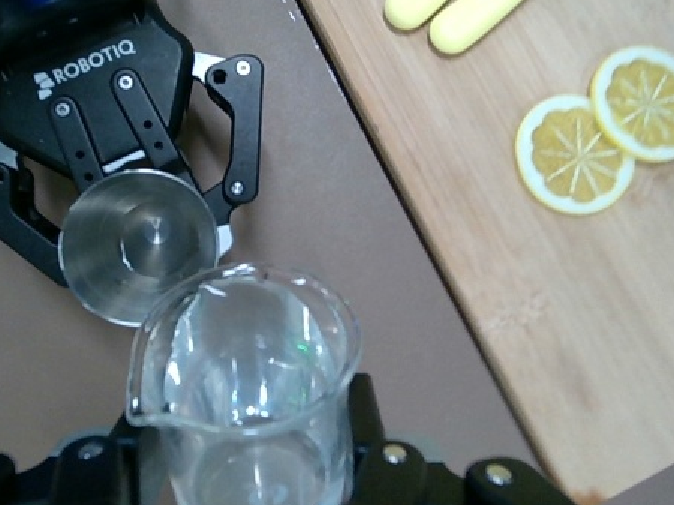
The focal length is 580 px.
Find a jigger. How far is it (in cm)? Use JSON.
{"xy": [140, 246], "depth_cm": 20.0}
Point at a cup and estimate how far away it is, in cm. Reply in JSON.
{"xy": [249, 388], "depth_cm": 14.2}
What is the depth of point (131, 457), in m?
0.12
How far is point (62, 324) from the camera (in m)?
0.29
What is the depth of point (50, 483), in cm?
11.3
